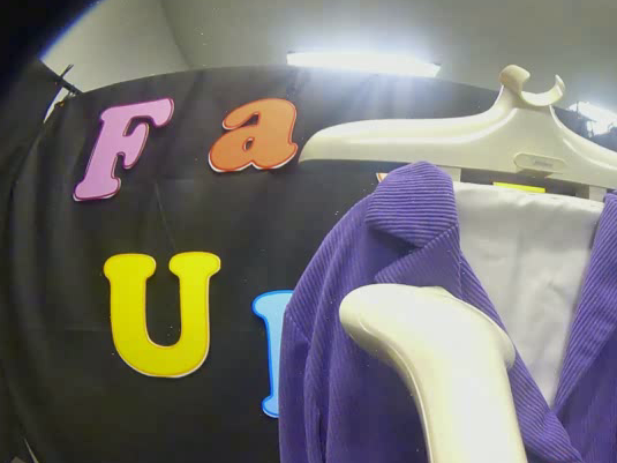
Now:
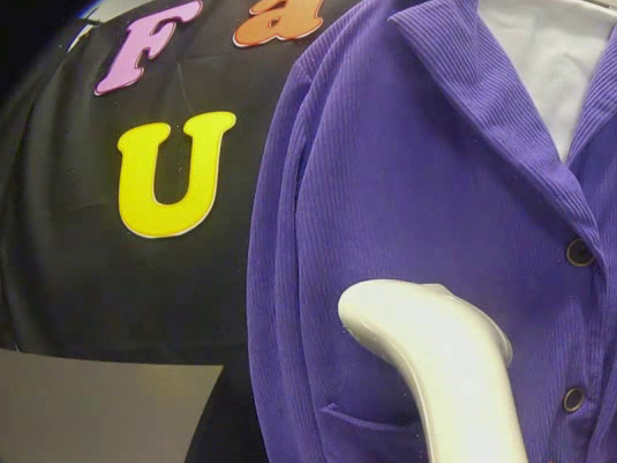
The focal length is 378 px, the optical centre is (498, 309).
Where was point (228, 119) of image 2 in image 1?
[213, 262]
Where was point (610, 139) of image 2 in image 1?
[592, 379]
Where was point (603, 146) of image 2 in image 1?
[586, 387]
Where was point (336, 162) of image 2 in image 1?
[355, 437]
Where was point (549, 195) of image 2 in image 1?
[543, 456]
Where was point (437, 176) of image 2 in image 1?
hidden
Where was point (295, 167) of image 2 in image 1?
[317, 437]
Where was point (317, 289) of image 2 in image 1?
out of view
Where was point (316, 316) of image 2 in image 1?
out of view
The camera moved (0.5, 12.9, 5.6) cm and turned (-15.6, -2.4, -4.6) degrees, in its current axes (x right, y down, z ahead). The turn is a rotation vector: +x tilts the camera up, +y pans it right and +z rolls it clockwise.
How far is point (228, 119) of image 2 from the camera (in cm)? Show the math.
Match in image 1: (213, 262)
Lens distortion: too large to triangulate
Depth by eye ≈ 57.2 cm
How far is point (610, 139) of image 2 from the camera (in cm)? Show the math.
Match in image 1: (592, 379)
Lens distortion: too large to triangulate
Depth by eye ≈ 24.1 cm
